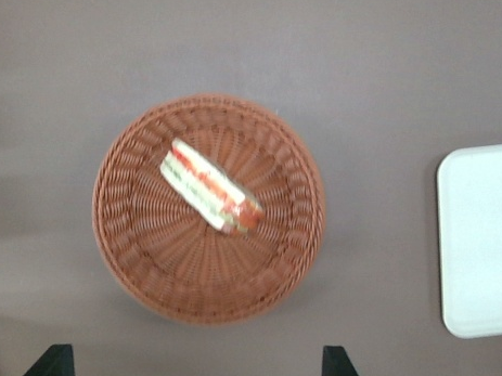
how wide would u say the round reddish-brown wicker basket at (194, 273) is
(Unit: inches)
11.5 inches.
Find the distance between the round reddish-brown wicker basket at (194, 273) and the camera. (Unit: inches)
23.1 inches.
